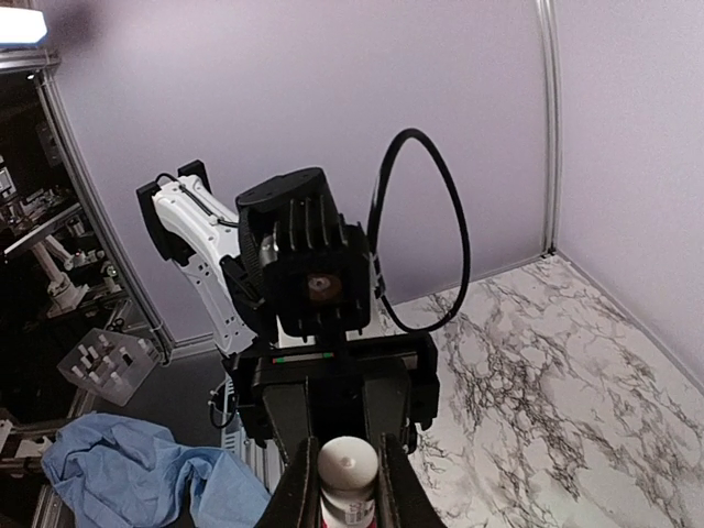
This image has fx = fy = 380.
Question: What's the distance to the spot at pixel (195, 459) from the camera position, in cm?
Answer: 51.7 centimetres

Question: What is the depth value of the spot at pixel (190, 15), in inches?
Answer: 21.8 inches

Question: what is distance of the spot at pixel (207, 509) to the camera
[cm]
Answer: 43.5 centimetres

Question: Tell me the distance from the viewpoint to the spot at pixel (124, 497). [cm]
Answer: 49.3 centimetres

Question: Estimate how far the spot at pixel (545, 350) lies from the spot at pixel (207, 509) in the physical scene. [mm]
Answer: 634 millimetres

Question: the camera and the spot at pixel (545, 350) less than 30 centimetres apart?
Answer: Nope

